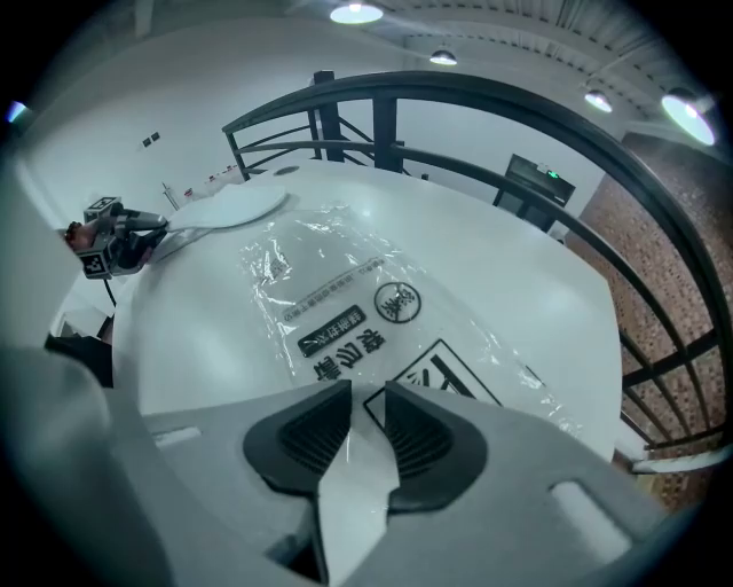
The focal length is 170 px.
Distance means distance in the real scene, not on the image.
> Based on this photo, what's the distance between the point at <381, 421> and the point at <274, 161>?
3247 mm
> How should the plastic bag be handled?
Pinch it gently by an edge and lift slowly so it doesn't tear or slip.
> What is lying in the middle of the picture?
a clear plastic bag with black print
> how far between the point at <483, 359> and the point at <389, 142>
617 mm
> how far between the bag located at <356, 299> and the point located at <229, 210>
338 mm
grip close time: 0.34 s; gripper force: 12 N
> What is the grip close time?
0.34 s
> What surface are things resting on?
They are on a smooth white tabletop.
